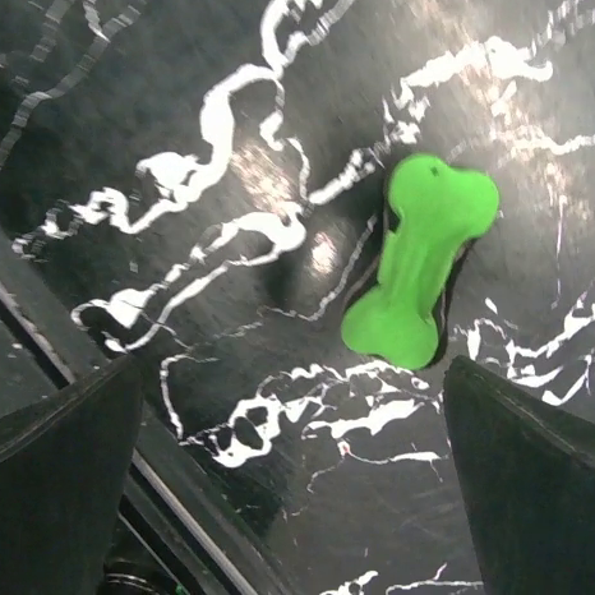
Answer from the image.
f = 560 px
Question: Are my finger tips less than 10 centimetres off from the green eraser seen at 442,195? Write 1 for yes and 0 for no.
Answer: 1

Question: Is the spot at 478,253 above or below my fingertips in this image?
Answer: above

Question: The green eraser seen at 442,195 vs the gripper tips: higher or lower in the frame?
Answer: higher

